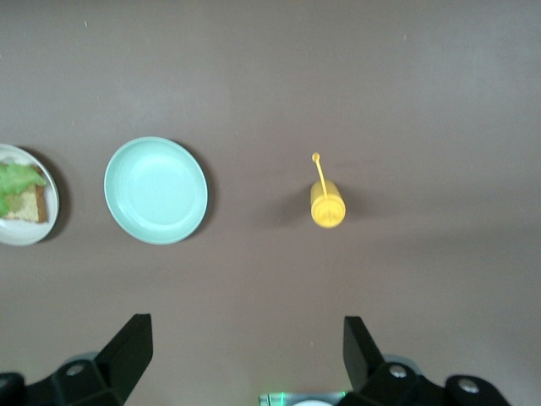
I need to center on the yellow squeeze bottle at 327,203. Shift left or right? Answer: Right
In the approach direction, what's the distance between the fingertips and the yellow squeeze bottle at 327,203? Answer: Roughly 28.6cm
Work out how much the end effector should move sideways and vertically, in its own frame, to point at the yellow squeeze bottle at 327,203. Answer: Right: 8.8cm, then up: 2.8cm
